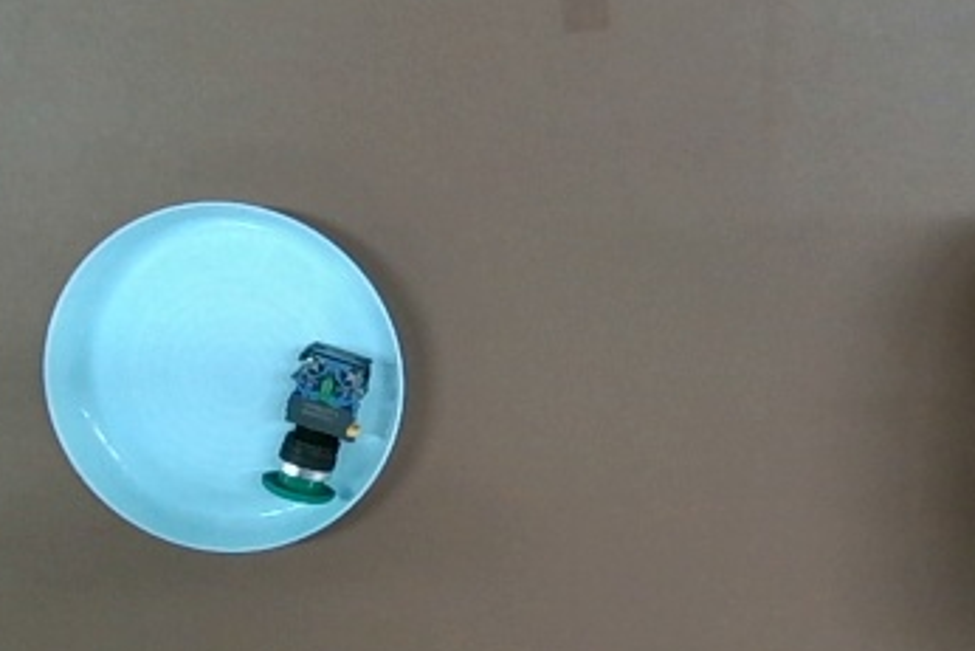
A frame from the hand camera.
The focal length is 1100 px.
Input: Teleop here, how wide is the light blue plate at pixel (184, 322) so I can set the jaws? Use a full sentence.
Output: The width of the light blue plate at pixel (184, 322) is 7.2 in.
